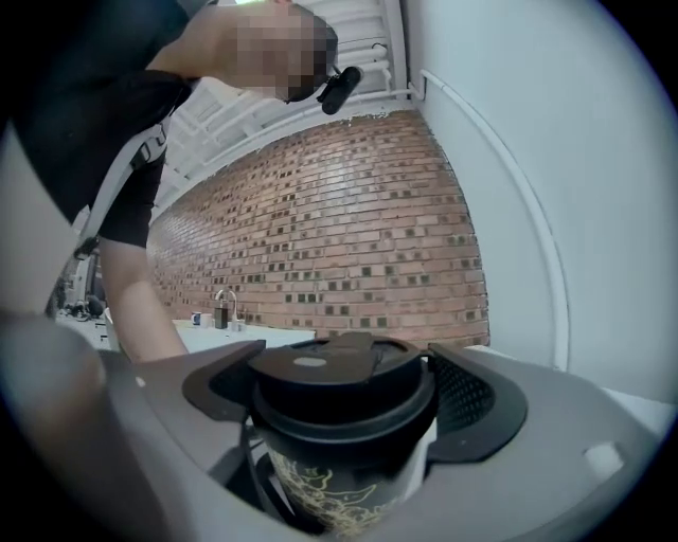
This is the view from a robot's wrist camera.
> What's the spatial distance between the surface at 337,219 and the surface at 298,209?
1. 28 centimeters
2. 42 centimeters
1. 28 centimeters
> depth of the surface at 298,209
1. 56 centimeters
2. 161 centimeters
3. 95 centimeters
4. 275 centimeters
3. 95 centimeters
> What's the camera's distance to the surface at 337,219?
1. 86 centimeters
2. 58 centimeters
1. 86 centimeters
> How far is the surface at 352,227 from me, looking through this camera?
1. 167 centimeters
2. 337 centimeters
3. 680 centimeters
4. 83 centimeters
4. 83 centimeters
